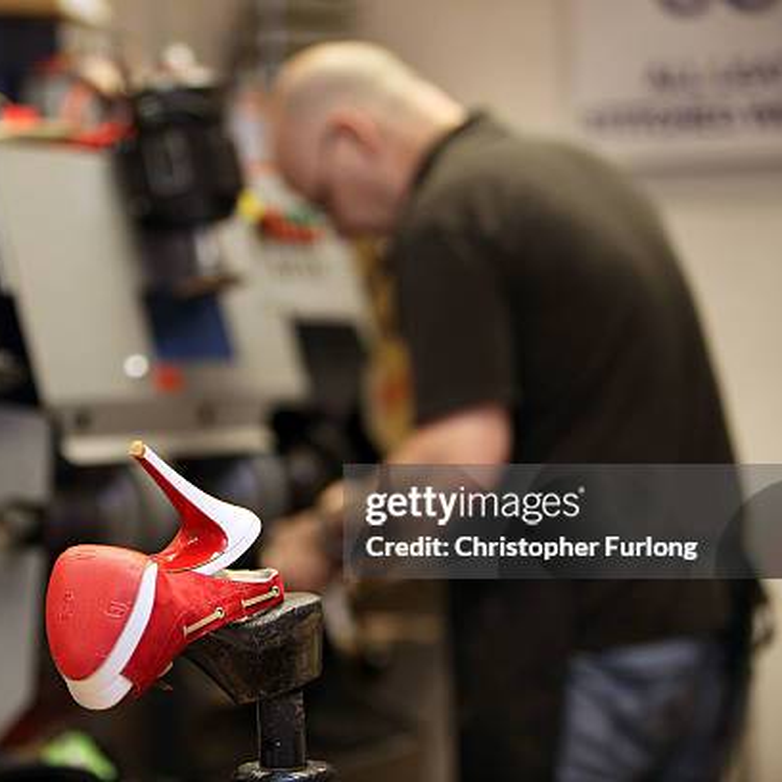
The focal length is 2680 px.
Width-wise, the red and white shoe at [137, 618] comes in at 0.09 m.
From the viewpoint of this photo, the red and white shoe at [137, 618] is 1.68 m away.
